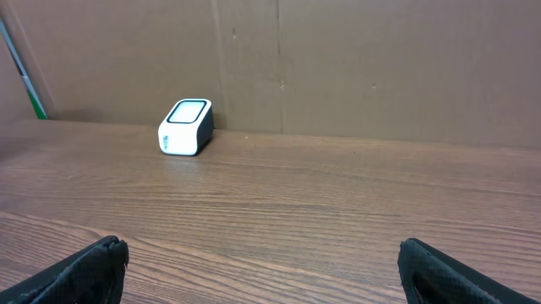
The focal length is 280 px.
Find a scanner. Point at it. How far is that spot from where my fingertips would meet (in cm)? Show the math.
Where the fingertips would meet: pixel (267, 251), depth ≈ 9.5 cm
Scanner: pixel (186, 127), depth ≈ 55.7 cm
Forward = object depth − fingertip depth = 55.7 − 9.5 = 46.2 cm
Right of the fingertips ≈ -16.6 cm
Down from the fingertips ≈ -8.3 cm
Total distance = √(forward² + right² + down²) = √(46.2² + (-16.6)² + (-8.3)²) = 49.8 cm
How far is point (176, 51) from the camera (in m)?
0.651
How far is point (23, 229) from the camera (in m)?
0.394
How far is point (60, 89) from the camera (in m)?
0.834
